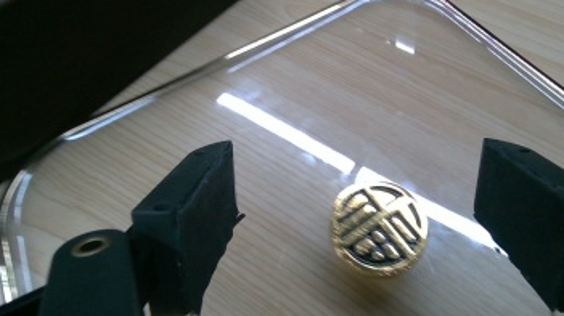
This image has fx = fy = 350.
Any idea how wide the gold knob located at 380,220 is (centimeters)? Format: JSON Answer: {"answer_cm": 3.2}
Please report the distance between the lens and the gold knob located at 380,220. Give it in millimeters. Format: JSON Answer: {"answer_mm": 120}
